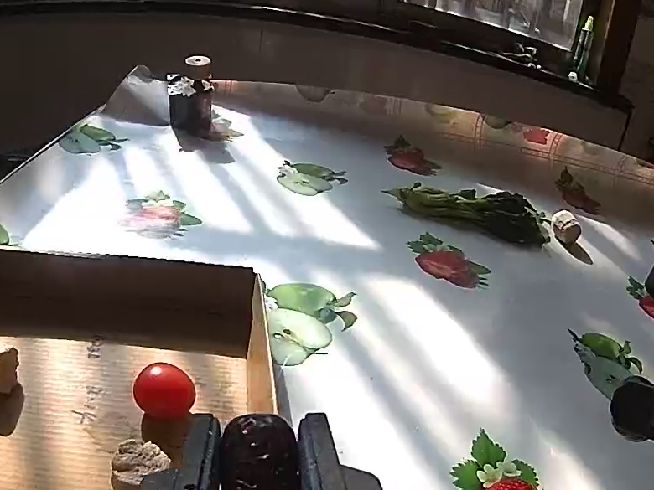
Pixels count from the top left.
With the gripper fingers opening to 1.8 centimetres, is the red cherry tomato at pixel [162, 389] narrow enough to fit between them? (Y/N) N.
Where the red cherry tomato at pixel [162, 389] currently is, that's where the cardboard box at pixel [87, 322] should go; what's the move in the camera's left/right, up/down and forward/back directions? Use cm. Right 6.2 centimetres / down 3.1 centimetres / back 6.5 centimetres.
